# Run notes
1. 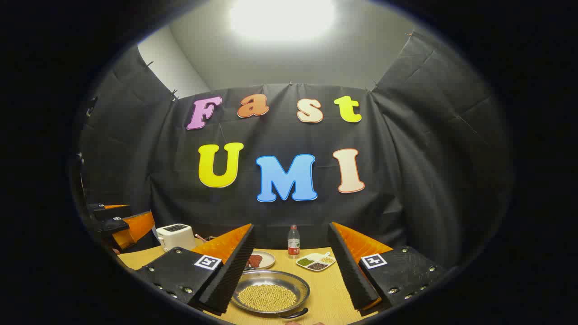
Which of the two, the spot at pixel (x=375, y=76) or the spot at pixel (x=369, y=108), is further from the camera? The spot at pixel (x=375, y=76).
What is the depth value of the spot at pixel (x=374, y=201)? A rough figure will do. Approx. 73 cm.
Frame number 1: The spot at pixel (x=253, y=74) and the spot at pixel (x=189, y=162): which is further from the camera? The spot at pixel (x=253, y=74).
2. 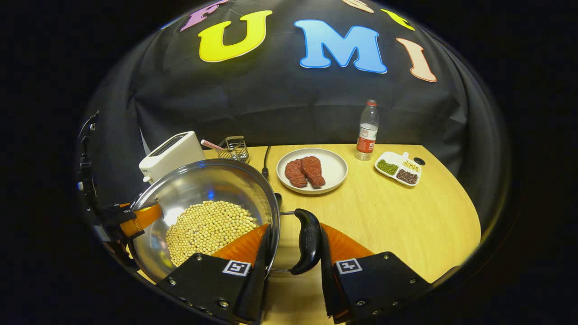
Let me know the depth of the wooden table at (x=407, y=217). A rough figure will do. Approx. 24 cm.
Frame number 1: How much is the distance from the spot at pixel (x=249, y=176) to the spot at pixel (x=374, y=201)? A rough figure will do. Approx. 77 cm.
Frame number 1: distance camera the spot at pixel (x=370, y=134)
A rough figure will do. Approx. 86 cm.
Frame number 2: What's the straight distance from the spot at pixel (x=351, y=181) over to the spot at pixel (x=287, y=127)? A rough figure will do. Approx. 33 cm.
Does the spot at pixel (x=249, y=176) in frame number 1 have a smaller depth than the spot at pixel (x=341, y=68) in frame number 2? No.
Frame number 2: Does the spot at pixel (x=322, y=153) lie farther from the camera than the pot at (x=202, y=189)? Yes.
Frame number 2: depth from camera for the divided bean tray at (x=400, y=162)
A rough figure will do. Approx. 40 cm.
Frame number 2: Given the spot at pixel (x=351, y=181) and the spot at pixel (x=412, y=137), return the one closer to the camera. The spot at pixel (x=351, y=181).
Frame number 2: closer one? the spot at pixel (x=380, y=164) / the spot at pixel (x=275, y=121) The spot at pixel (x=380, y=164).
